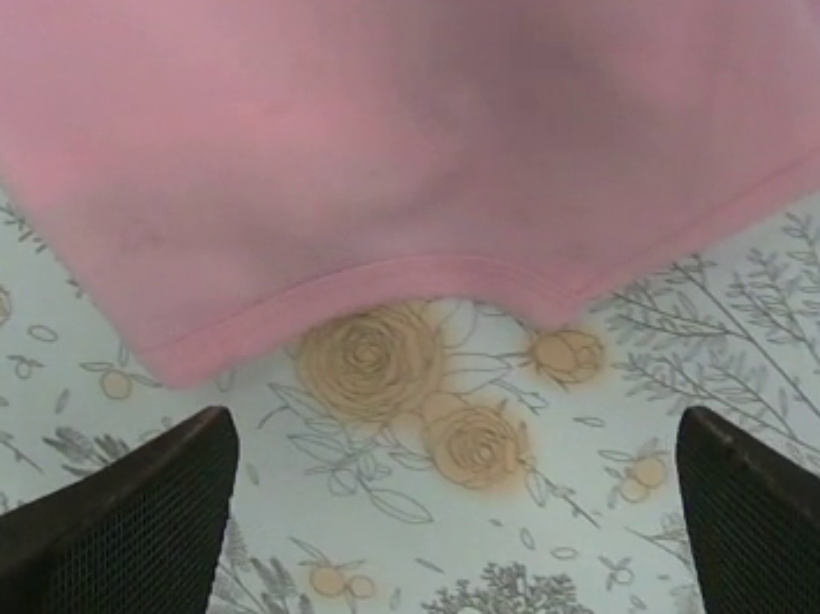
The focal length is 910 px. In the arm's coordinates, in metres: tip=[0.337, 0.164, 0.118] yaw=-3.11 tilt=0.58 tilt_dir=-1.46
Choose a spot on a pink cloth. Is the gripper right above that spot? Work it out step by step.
Pink cloth: at (310, 33)
Where the gripper would land: (481, 269)
Gap right in the image: about -0.044 m
Gap up in the image: about 0.062 m
Image right, in the arm's axes = (cos(yaw), sin(yaw)) = (cos(-3.11), sin(-3.11)) = (-1.000, -0.032)
Image up, in the arm's axes = (-sin(yaw), cos(yaw)) = (0.032, -1.000)
Move = gap right * image right + gap up * image up = -0.044 * (-1.000, -0.032) + 0.062 * (0.032, -1.000) = (0.046, -0.061) m
Target = tip + move = (0.337, 0.164) + (0.046, -0.061) = (0.383, 0.103) m
Length of the move = sqrt(0.046^2 + (-0.061)^2) = 0.076 m
Lined up (within 0.02 m)? 0.076 >= 0.02, so no
